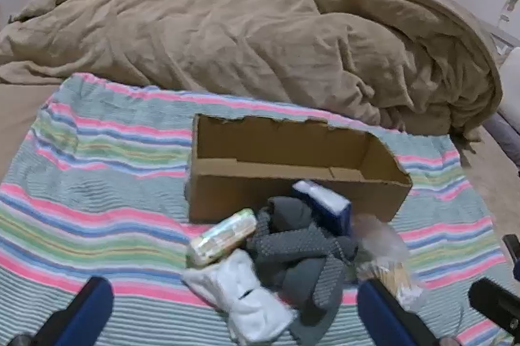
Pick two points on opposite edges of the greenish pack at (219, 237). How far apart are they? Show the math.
True span ≈ 2.8 cm
Endpoints: (212, 226), (229, 253)
Span in the image = sqrt((229 - 212)^2 + (253 - 226)^2) = 32 px
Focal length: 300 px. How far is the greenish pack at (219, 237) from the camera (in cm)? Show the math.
Depth = focal length * true span / span in the image = 300 * 2.8 / 32 = 26.2 cm
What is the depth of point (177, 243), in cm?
28.8
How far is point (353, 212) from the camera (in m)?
0.320
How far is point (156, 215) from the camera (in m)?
0.301
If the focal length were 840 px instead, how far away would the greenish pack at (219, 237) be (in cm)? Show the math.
Depth = focal length * true span / span in the image = 840 * 2.8 / 32 = 73.5 cm
